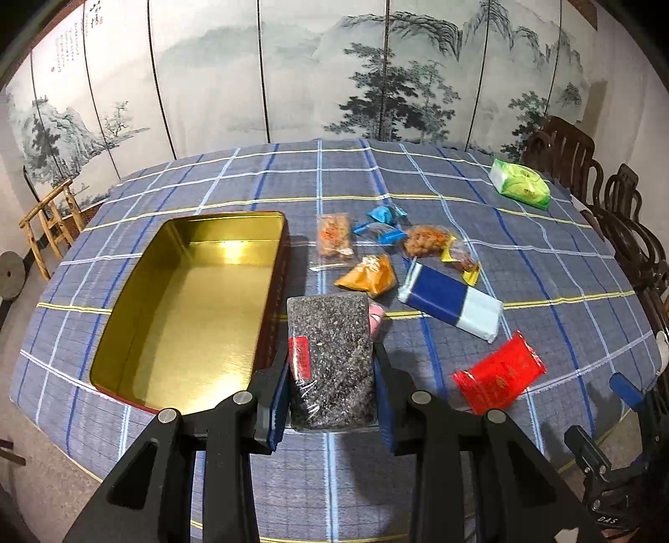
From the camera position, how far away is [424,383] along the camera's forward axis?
0.211 metres

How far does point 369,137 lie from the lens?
1.009 meters

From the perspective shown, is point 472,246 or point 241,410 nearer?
point 241,410

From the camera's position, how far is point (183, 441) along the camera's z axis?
0.060 m

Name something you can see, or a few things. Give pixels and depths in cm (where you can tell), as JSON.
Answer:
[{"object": "open gold-lined tin", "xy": [188, 309], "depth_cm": 26.0}, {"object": "orange packet", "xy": [368, 276], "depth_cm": 25.1}, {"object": "green packet", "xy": [521, 188], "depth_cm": 40.4}, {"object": "small wooden stand", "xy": [50, 222]}, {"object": "checked tablecloth", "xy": [460, 209], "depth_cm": 38.7}]

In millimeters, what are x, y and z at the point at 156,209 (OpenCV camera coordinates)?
(-343, -145, 400)

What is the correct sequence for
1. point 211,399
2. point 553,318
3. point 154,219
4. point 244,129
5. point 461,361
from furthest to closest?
point 244,129 > point 154,219 > point 553,318 > point 461,361 > point 211,399

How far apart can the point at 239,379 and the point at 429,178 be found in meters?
0.469

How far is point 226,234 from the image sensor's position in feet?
1.033

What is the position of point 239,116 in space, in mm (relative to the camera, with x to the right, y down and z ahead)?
(-408, -732, 899)

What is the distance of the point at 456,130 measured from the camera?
39.06 inches

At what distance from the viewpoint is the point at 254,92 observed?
819 millimetres

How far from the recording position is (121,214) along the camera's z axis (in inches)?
16.00

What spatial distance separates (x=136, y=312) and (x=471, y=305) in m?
0.375

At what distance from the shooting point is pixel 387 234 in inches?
11.97

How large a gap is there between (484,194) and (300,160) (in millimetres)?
386

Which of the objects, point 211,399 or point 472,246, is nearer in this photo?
point 211,399

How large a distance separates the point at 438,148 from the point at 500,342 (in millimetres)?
563
